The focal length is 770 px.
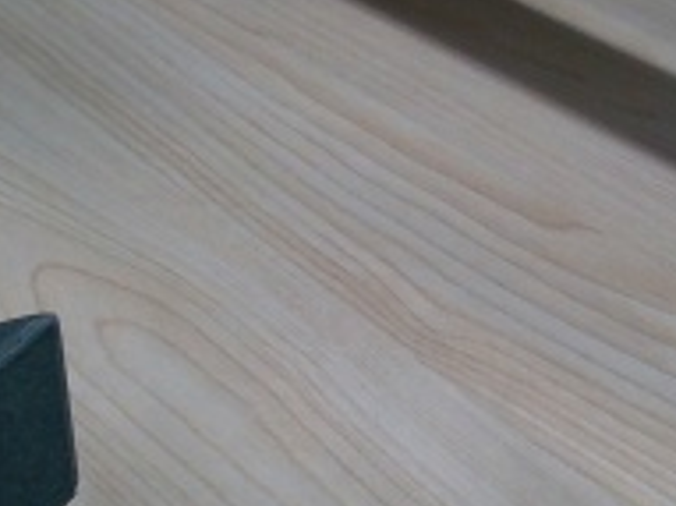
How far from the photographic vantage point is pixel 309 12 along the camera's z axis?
0.459 metres

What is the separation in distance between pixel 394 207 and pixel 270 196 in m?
0.052

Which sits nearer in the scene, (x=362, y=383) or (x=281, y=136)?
(x=362, y=383)

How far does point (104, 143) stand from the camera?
0.324m

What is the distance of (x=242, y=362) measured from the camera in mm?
244

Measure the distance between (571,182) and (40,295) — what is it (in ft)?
0.786

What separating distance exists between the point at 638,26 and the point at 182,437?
466 mm

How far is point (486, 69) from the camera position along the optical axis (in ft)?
1.449

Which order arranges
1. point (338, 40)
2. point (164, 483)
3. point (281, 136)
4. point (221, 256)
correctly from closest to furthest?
point (164, 483)
point (221, 256)
point (281, 136)
point (338, 40)

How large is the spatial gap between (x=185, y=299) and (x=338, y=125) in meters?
0.138

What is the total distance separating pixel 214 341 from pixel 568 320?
0.132 m

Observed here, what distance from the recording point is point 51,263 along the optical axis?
26.4cm

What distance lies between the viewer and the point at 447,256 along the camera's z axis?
30.3 cm

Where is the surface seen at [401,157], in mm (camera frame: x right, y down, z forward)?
(29, -43, 354)

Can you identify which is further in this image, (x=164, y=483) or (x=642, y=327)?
(x=642, y=327)

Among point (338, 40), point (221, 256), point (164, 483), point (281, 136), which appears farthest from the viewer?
point (338, 40)

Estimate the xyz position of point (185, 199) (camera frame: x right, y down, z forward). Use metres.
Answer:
(-0.059, -0.020, 0.303)

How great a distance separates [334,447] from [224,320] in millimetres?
60

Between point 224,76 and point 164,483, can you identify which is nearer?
point 164,483

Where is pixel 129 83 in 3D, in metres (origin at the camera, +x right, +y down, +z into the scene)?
(-0.096, -0.078, 0.364)

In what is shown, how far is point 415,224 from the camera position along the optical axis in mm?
316

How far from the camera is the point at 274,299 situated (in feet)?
0.884

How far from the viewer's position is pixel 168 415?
0.732ft
